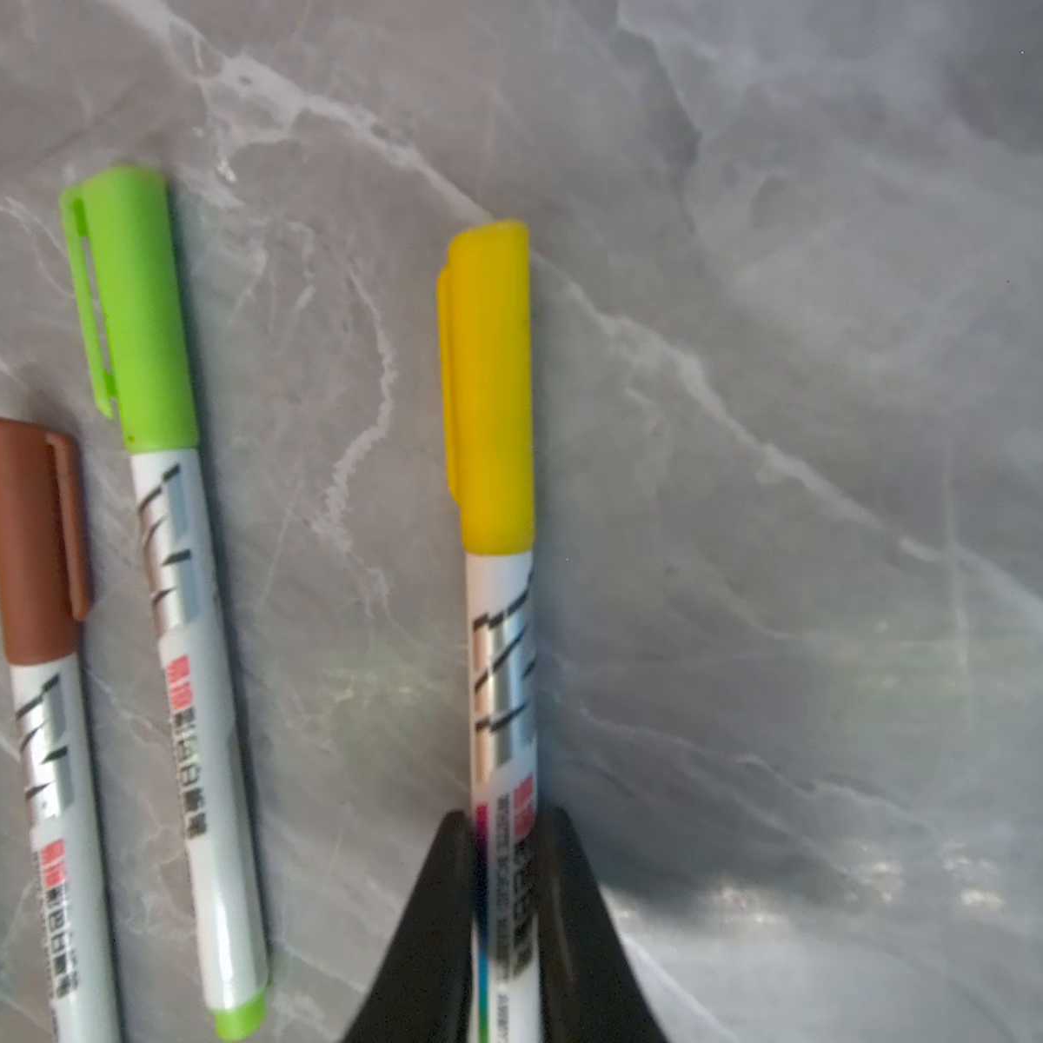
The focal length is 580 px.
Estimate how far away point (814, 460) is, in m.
0.082
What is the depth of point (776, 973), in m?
0.092
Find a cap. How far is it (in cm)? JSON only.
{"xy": [29, 458], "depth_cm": 10.4}
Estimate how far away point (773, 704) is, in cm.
8.7
